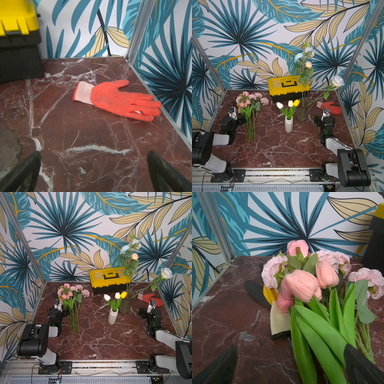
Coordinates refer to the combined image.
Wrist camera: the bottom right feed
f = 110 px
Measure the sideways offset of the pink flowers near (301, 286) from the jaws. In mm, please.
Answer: 14 mm right
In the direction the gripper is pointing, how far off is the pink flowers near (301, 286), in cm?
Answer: about 6.1 cm
